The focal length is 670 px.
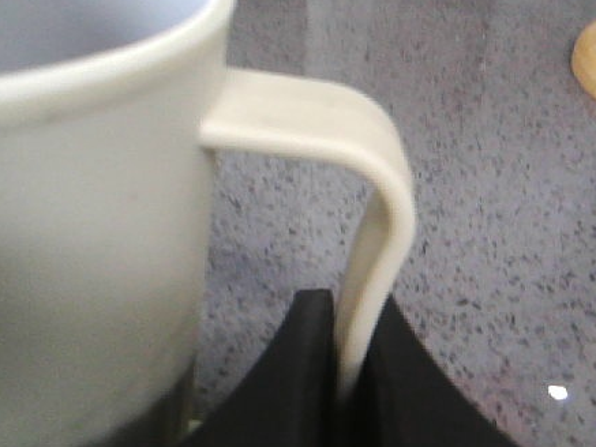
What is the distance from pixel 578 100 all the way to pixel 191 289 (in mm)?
224

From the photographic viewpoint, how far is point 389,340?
0.304ft

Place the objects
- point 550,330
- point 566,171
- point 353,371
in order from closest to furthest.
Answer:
1. point 353,371
2. point 550,330
3. point 566,171

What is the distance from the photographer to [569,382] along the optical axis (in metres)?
0.15

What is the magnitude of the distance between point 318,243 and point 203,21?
0.13 meters

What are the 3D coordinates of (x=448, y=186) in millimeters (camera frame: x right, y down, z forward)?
(49, -12, 215)

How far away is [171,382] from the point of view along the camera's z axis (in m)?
0.09

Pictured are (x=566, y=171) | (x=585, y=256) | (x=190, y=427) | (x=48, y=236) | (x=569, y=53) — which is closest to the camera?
(x=48, y=236)

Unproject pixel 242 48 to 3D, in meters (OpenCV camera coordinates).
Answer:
(-0.025, -0.078, 0.297)

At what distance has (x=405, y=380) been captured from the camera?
0.08 meters

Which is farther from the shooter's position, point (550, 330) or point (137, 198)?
point (550, 330)

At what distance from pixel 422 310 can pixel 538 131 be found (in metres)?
0.11

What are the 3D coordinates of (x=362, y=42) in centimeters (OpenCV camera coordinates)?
(3.0, -8.4, 30.4)

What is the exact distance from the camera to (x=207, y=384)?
0.509 feet

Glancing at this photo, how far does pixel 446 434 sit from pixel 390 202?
0.03 m

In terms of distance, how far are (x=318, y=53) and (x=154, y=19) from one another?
210mm

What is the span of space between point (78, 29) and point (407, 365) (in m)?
0.07

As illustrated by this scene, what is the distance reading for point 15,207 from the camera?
0.192 ft

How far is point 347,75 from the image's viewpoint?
277 millimetres

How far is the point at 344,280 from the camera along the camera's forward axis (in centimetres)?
9.2

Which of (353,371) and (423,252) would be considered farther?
(423,252)

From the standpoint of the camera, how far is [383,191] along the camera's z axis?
73 millimetres

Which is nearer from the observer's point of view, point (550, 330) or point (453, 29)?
point (550, 330)
